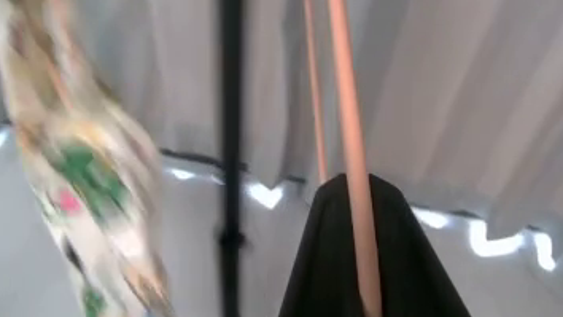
Q: Give me the range from the camera to the surface at x=271, y=266. (in metres) A rough figure will do. Leave out the unit.
A: 1.3
Q: For this image, determine the depth of the surface at x=496, y=118. (in metres) A rough figure will do. Leave out the unit.
A: 1.2
Q: how far away is the surface at x=528, y=93 from the surface at x=496, y=118
(in metres) A rough figure will do. Leave out the unit.
A: 0.1
Q: Which object lies further away from the lens, the surface at x=29, y=293 or the surface at x=290, y=204?
A: surface at x=290, y=204
Q: Could you figure out which of the surface at x=73, y=123 and the surface at x=551, y=219 is farther away?
A: surface at x=551, y=219
Q: From this vantage point, how far off is the surface at x=528, y=93 (metres)? A rough figure will do. Leave out the unit.
A: 1.1
Q: Measure the surface at x=271, y=266 to the surface at x=290, y=204, straight line. (in metres) A rough figure will do. Leave out the unit.
A: 0.2
